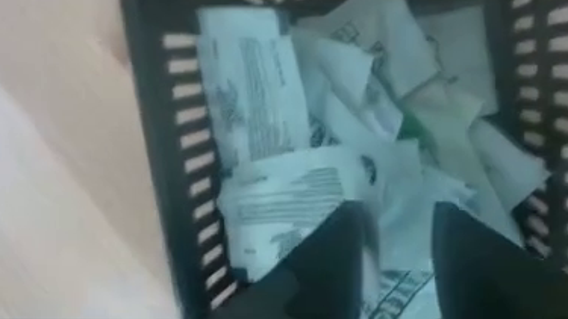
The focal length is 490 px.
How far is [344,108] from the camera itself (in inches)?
5.07

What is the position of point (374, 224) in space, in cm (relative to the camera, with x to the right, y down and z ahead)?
(2.5, 1.7, 13.1)

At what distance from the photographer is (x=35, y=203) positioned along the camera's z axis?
215 millimetres

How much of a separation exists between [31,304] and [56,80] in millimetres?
98

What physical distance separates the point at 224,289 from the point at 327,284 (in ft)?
0.30

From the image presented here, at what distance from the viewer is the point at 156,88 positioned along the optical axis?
0.432ft

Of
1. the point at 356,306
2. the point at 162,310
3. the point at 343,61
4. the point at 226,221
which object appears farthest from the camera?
the point at 162,310

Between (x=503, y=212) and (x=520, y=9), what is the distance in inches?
2.36

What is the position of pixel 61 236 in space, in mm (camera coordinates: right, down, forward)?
(-90, 31, 215)

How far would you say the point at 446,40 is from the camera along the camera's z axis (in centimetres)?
15.2

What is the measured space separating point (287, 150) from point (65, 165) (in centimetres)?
11.3

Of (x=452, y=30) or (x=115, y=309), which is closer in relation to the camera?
(x=452, y=30)

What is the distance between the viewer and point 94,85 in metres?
0.20

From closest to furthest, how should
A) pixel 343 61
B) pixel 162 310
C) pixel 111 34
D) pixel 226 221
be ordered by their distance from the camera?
pixel 343 61 < pixel 226 221 < pixel 111 34 < pixel 162 310

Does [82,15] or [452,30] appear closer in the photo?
[452,30]

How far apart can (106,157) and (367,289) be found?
11.8cm

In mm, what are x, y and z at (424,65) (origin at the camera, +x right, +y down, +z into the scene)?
(40, -27, 135)

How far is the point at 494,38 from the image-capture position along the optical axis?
14.9 cm

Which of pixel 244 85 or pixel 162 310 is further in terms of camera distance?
pixel 162 310

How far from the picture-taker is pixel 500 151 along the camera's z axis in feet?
0.44

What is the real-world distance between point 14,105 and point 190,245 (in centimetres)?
11.4

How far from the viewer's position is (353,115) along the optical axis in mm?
129

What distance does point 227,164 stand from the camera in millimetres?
144
